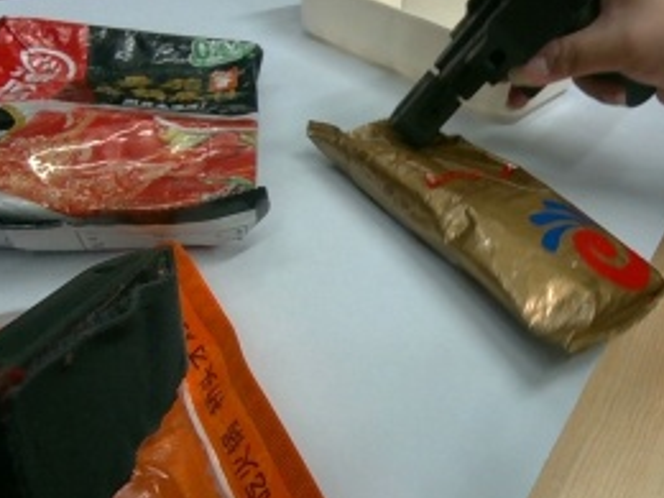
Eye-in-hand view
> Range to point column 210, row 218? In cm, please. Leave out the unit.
23.0
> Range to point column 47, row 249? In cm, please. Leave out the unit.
23.6
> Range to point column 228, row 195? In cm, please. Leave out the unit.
23.3
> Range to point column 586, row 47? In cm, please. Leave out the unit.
26.1
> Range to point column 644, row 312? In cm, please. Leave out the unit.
22.3
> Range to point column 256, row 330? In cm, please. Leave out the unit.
22.2
